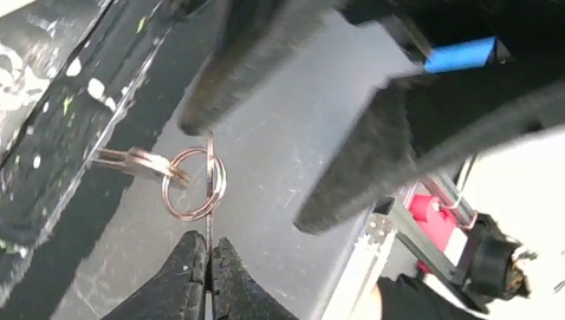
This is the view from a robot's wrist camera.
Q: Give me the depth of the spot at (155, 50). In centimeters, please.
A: 51.9 centimeters.
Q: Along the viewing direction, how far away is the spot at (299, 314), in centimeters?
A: 72.1 centimeters.
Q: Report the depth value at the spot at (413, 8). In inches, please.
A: 7.4 inches.
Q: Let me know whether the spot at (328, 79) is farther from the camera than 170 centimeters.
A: No.
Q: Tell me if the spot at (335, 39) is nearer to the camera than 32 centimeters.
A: No.
